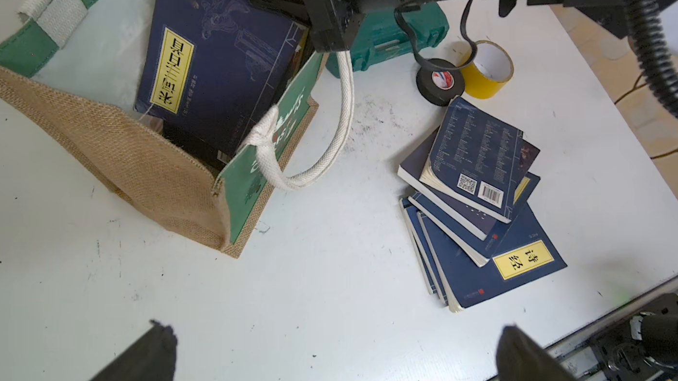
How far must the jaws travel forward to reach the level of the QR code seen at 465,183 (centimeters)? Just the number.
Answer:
33.0
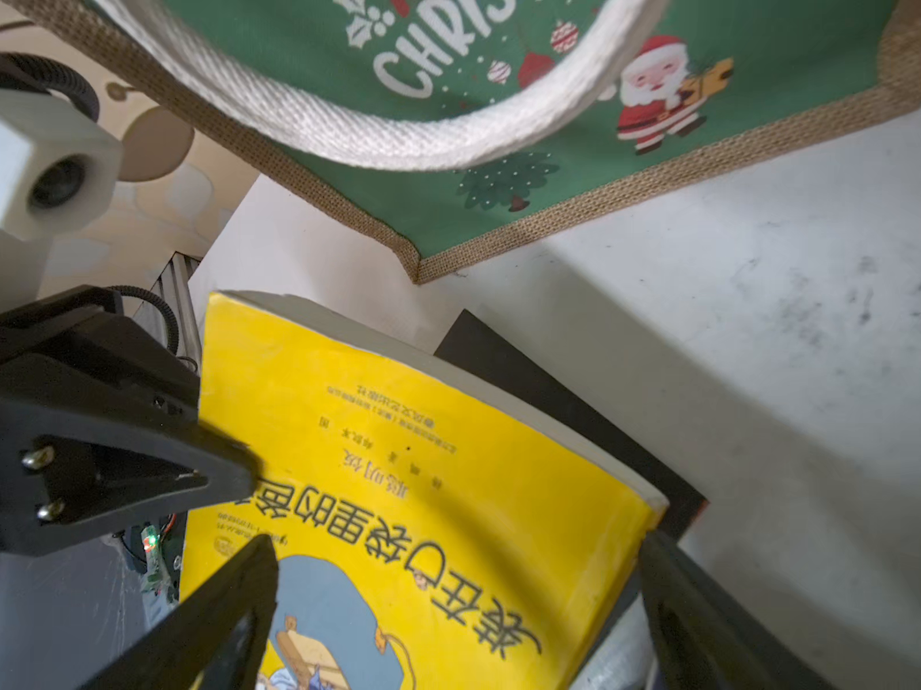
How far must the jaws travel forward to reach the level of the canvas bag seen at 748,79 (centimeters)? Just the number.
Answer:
12.5
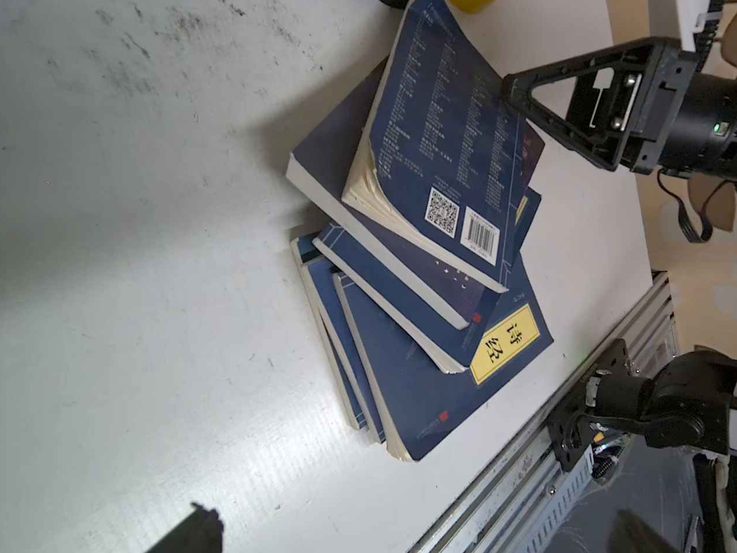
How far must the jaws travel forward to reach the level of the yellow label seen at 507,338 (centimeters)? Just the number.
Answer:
22.3
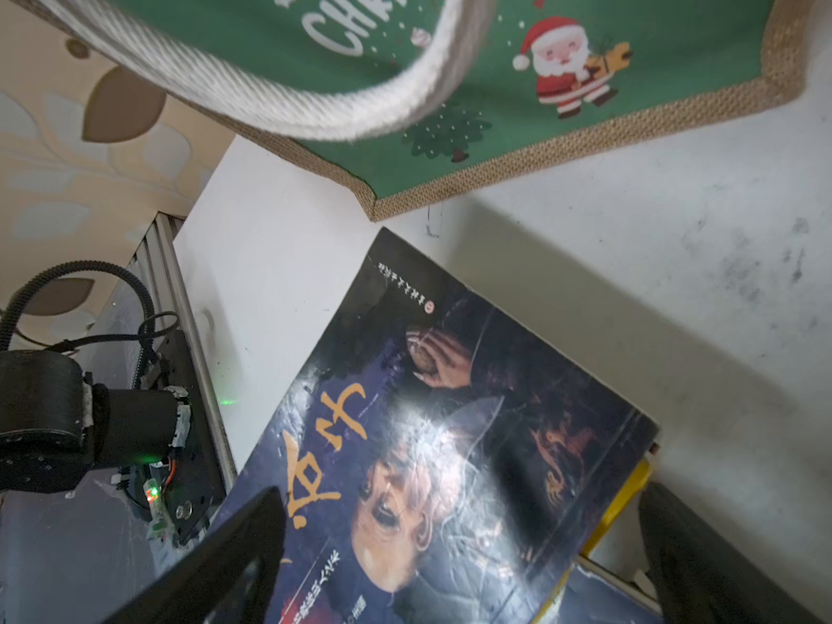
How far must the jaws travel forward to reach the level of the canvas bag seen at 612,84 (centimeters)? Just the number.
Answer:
13.8
